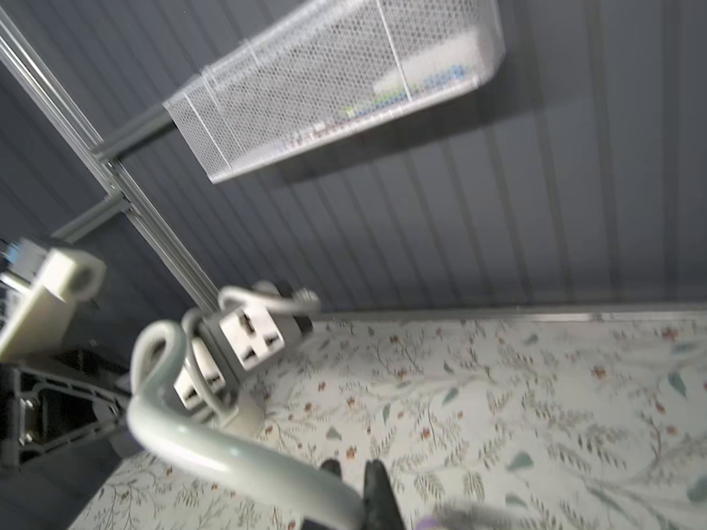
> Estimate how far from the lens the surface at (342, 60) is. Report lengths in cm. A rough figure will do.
38
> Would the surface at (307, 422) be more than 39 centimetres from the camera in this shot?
yes
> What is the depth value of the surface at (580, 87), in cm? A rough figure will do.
38
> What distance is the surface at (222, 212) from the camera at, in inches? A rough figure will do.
30
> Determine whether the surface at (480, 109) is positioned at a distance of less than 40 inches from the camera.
yes
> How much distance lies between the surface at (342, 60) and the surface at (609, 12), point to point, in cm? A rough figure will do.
25
